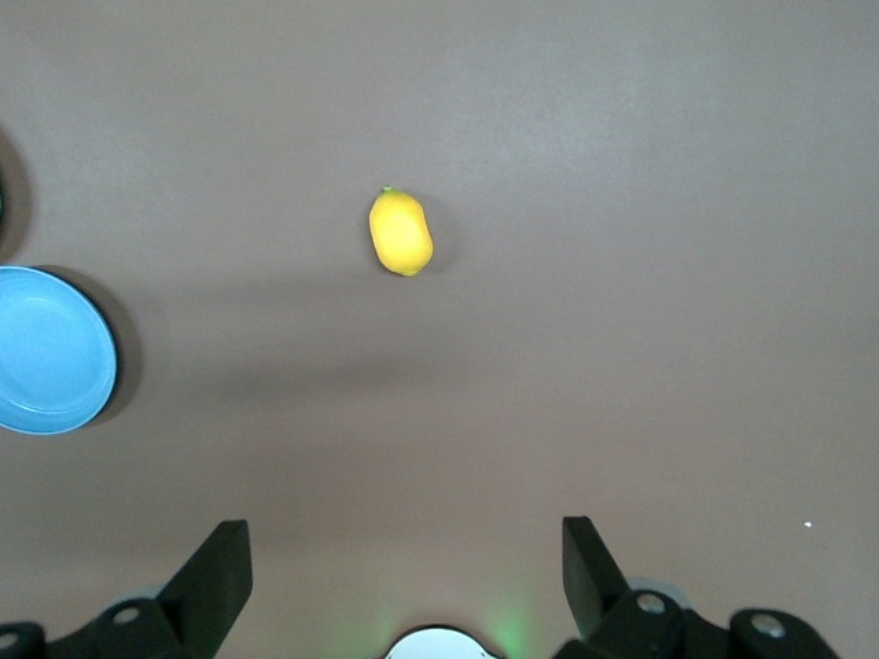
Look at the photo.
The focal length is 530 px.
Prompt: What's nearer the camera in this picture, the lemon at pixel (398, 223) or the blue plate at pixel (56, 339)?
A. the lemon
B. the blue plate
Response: A.

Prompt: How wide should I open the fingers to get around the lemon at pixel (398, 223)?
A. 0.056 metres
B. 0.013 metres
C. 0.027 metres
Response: A.

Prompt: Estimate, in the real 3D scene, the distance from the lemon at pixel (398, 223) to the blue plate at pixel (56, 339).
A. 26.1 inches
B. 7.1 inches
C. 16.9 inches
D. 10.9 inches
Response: C.

